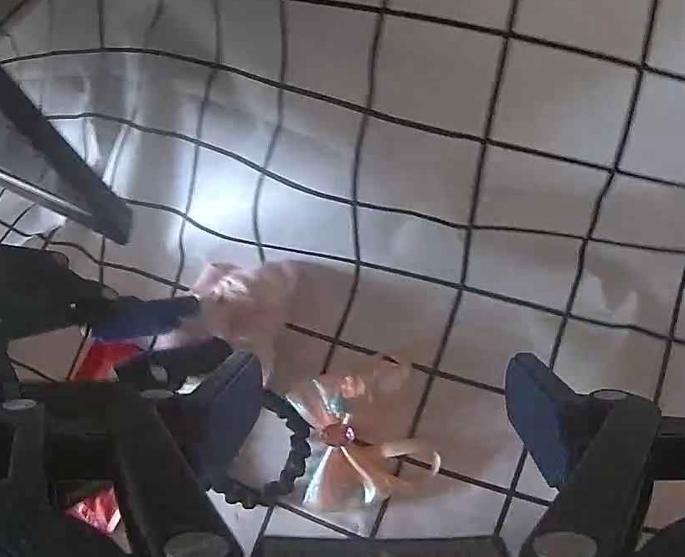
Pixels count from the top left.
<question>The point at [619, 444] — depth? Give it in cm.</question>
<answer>about 7.4cm</answer>
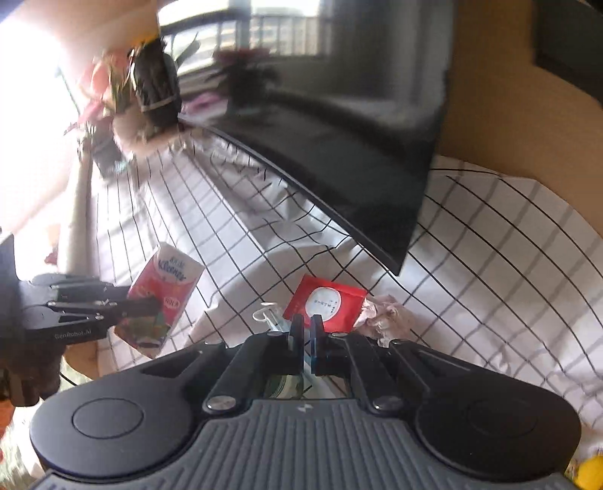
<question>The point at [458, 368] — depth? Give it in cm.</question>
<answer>about 6.7cm</answer>
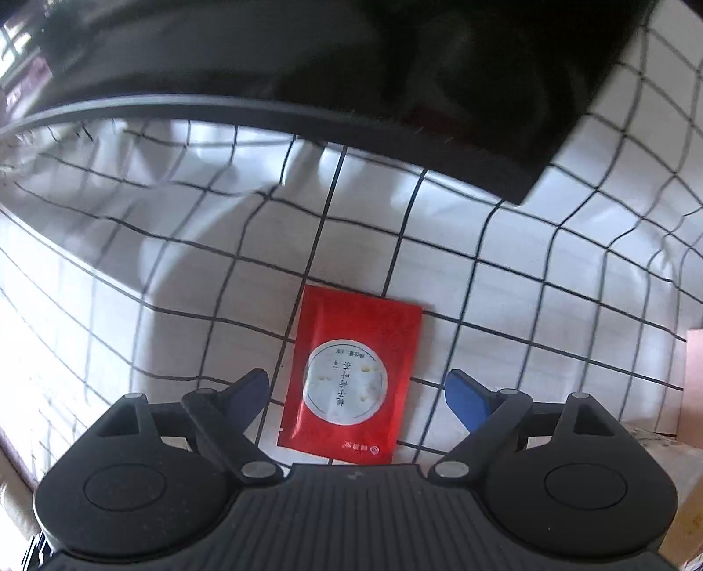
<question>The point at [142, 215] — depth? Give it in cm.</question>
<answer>about 17.5cm</answer>
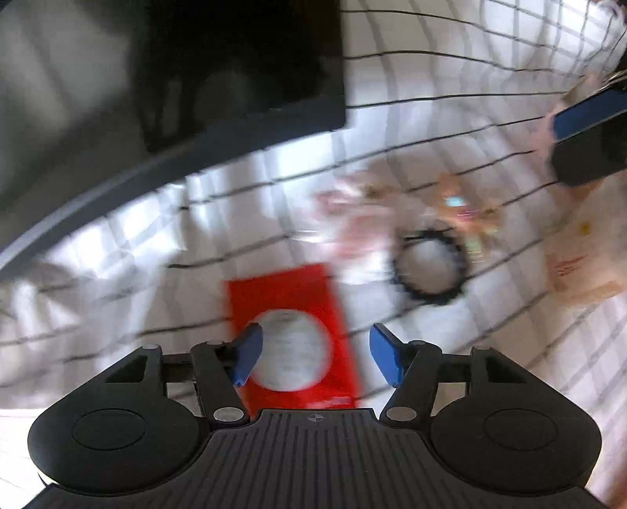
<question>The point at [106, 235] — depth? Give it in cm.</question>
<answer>about 17.9cm</answer>
